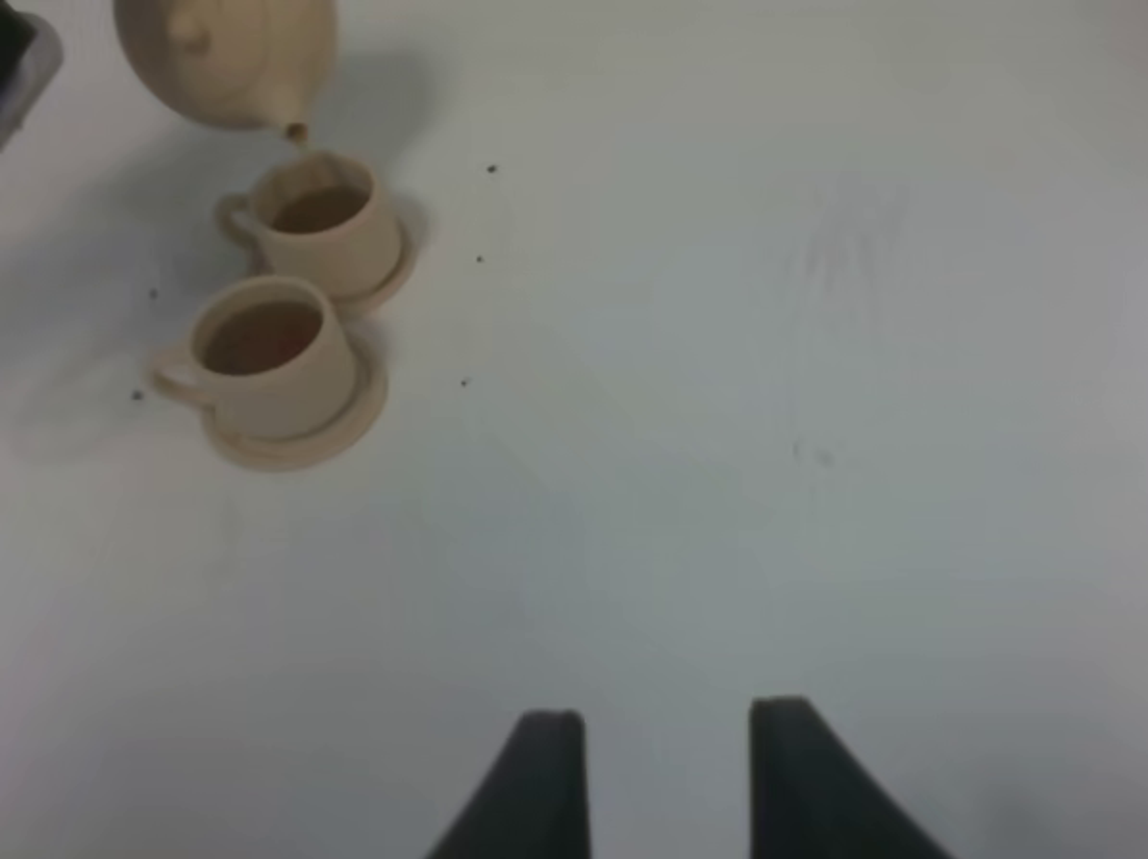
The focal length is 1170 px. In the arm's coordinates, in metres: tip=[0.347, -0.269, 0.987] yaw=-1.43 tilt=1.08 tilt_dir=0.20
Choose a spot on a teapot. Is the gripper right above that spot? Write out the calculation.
Teapot: at (224, 58)
Spot straight below the gripper: below the image
Error right in the image ≈ -0.146 m
Error up in the image ≈ 0.324 m
Image right, in the arm's axes = (cos(yaw), sin(yaw)) = (cos(-1.43), sin(-1.43)) = (0.140, -0.990)
Image up, in the arm's axes = (-sin(yaw), cos(yaw)) = (0.990, 0.140)
Move = error right × image right + error up × image up = -0.146 × (0.140, -0.990) + 0.324 × (0.990, 0.140) = (0.300, 0.190) m
New position = tip + move = (0.347, -0.269) + (0.300, 0.190) = (0.647, -0.079) m
Length of the move = √(0.300² + 0.190²) = 0.355 m
Lined up (within 0.02 m)? 0.355 ≥ 0.02, so no
